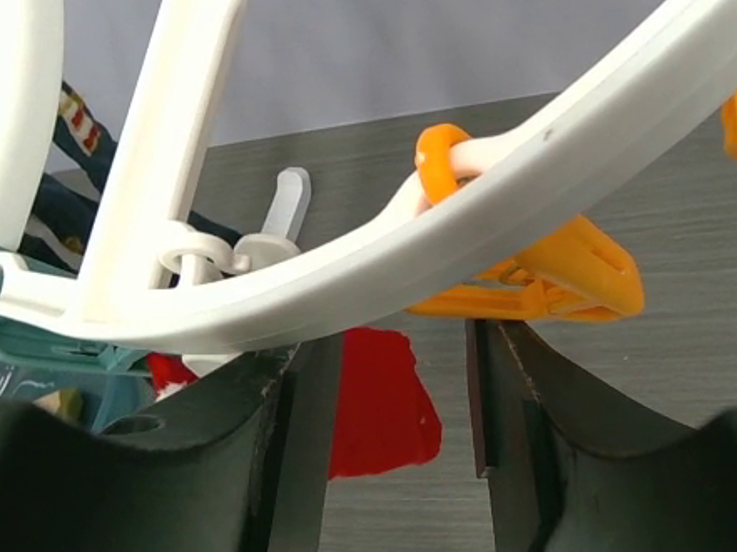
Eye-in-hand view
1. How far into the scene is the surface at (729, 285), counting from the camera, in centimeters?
I'd estimate 47.0 centimeters.
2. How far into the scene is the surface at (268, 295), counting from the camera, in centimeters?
About 9.8 centimeters.
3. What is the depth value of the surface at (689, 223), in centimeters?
50.3 centimeters from the camera.
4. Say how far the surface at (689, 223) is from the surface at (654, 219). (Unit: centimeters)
2.7 centimeters
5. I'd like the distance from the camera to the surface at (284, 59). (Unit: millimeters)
616 millimeters.
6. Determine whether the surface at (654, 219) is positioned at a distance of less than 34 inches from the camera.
Yes.
